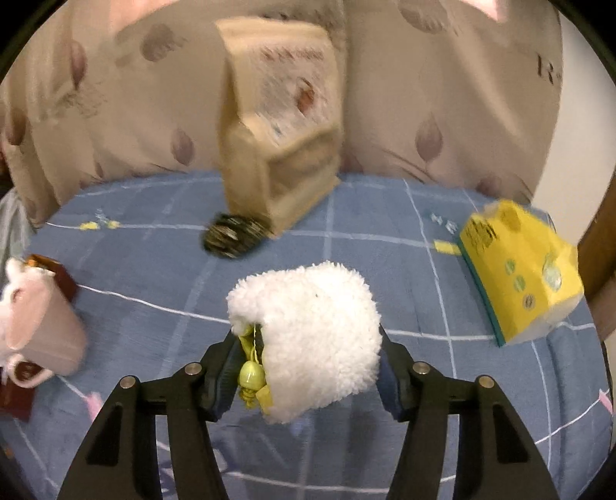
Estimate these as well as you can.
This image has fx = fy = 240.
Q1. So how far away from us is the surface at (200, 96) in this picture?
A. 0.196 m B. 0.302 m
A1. B

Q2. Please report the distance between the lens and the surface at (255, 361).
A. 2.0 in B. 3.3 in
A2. B

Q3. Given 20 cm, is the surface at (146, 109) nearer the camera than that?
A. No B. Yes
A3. A

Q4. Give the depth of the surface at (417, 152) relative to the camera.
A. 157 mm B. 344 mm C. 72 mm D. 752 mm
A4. B

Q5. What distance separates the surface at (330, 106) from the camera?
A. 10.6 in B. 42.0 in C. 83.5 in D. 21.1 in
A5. A

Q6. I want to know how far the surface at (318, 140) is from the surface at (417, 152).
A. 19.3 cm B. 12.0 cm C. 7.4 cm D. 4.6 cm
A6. A

